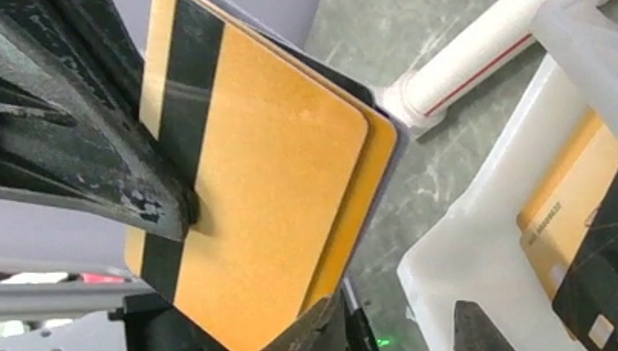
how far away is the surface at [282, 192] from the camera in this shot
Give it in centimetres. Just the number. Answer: 14.5
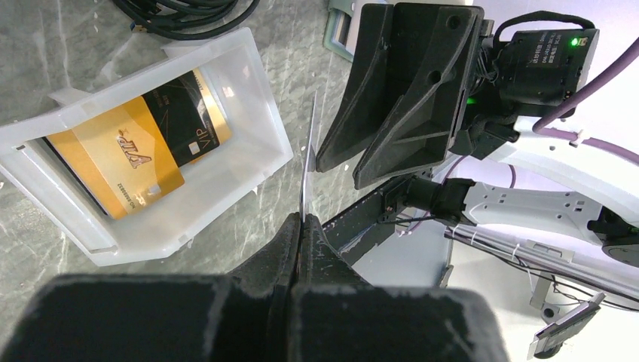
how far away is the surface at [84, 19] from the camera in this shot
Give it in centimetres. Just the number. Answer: 23.5
